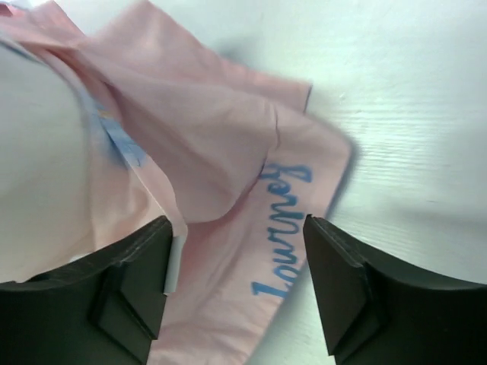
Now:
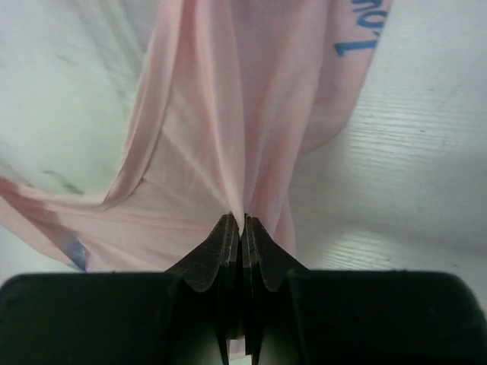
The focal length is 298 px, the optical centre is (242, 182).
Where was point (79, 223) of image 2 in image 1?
hidden
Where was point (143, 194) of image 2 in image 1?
hidden
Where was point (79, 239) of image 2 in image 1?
hidden
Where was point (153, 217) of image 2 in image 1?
hidden
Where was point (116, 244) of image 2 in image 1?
hidden
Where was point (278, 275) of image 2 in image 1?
on the gripper
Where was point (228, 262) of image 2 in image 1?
on the gripper
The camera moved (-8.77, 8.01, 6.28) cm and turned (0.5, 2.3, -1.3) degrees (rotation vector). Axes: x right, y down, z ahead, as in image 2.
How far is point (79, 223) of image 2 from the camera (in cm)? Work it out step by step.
In image 1: hidden, so can't triangulate
Depth by eye ≈ 32.5 cm
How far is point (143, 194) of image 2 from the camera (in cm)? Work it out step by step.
In image 1: hidden, so can't triangulate
Depth by eye ≈ 27.8 cm
